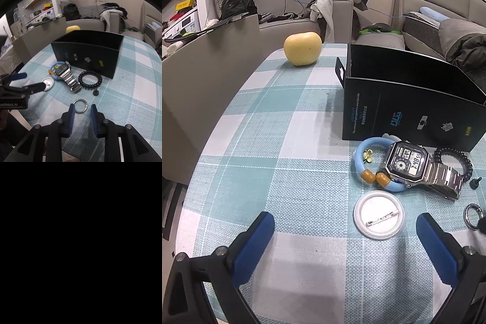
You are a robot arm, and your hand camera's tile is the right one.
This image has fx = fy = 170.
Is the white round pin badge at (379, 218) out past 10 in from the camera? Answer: No.
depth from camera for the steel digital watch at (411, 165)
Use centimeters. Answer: That's 13.3 cm.
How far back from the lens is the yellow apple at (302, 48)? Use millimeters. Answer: 260 mm or so.
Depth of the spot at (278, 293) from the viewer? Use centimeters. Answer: The spot at (278, 293) sits about 9.6 cm away.
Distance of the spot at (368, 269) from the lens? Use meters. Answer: Roughly 0.104 m from the viewpoint.
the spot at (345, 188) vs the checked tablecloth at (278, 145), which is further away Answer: It would be the checked tablecloth at (278, 145).
